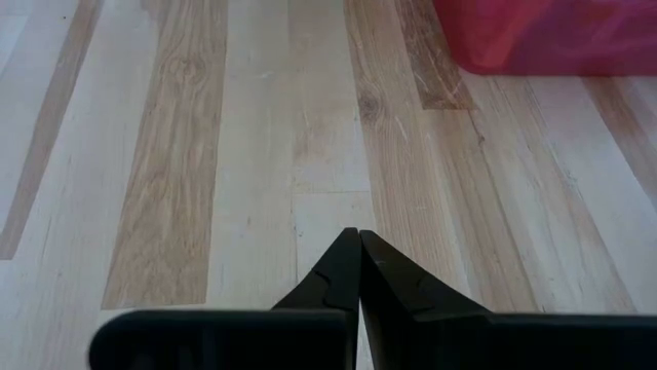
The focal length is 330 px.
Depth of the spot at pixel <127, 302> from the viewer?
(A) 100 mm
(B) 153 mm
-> B
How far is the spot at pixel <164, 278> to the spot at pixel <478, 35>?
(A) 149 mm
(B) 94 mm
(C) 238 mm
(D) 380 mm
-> C
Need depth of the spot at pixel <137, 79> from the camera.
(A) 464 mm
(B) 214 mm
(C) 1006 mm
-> B
